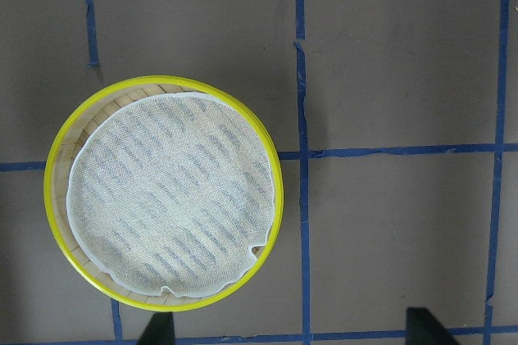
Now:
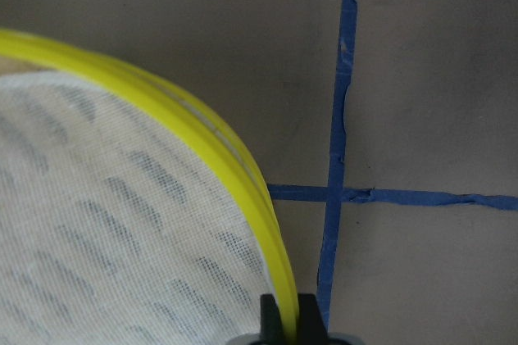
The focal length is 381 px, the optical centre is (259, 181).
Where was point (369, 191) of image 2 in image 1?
[322, 151]
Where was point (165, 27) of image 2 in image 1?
[207, 75]
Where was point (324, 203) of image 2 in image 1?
[298, 160]
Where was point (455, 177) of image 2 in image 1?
[368, 139]
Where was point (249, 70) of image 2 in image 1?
[252, 93]
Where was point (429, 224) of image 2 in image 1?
[358, 166]
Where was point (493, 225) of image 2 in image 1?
[393, 164]
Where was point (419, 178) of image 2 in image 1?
[348, 141]
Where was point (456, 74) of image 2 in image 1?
[361, 84]
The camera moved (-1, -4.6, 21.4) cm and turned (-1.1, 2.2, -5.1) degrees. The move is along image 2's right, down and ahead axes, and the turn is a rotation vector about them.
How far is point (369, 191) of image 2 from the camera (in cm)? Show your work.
Match in image 1: (322, 151)
Lens distortion: small
Corrected for the turn = (322, 151) rotated by (1.1, -2.2, 5.1) degrees = (310, 149)
Shift in x = 310 - 369 = -59 px
Pixels from centre = 310 - 259 = 51 px
Depth = (focal length * move right - pixels from centre * move ahead) / shift = (381 * (-1) - 51 * 21.4) / (-59) = (-381 - 1091.4) / (-59) = -1472.4 / (-59) = 25.0 cm
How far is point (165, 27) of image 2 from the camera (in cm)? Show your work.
Match in image 1: (207, 75)
Lens distortion: small
Corrected for the turn = (207, 75) rotated by (1.1, -2.2, 5.1) degrees = (202, 62)
Shift in x = 202 - 165 = 37 px
Pixels from centre = 202 - 259 = -57 px
Depth = (focal length * move right - pixels from centre * move ahead) / shift = (381 * (-1) - (-57) * 21.4) / 37 = (-381 - (-1219.8)) / 37 = 838.8 / 37 = 22.7 cm
